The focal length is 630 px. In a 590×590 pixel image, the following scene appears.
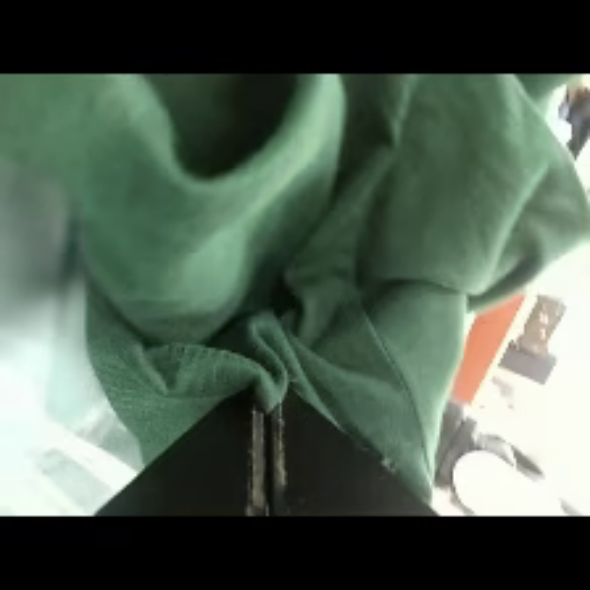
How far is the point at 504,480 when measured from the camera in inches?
22.90

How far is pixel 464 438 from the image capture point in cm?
59.9

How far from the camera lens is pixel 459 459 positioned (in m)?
0.594

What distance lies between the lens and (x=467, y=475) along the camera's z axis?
591 millimetres

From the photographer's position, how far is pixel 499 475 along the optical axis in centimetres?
58.3
